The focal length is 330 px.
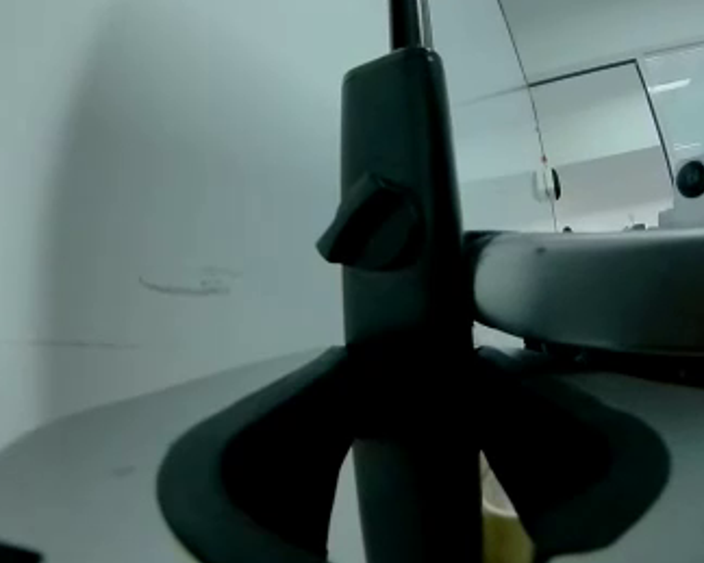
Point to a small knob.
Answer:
[368, 222]

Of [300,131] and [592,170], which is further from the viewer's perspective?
[592,170]

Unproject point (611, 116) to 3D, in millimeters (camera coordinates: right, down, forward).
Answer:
(1631, -961, 1468)

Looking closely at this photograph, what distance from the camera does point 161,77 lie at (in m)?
0.32

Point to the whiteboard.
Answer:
(48, 133)

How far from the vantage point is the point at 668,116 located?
1.19 m

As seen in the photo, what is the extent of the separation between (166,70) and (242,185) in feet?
0.57

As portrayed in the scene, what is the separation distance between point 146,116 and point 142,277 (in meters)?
0.17

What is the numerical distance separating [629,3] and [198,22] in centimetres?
250.3

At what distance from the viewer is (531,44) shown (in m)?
1.57

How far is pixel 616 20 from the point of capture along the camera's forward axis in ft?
3.92

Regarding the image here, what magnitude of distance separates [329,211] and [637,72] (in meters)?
2.18

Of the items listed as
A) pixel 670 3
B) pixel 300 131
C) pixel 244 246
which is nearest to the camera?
pixel 244 246

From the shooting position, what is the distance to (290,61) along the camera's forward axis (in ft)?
1.52

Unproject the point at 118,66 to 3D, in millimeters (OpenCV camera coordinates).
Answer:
(-273, -213, 283)

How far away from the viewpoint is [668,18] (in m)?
0.99

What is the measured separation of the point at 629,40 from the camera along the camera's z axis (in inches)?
46.82

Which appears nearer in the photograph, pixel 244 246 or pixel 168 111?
pixel 168 111

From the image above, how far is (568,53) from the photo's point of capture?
4.728 feet
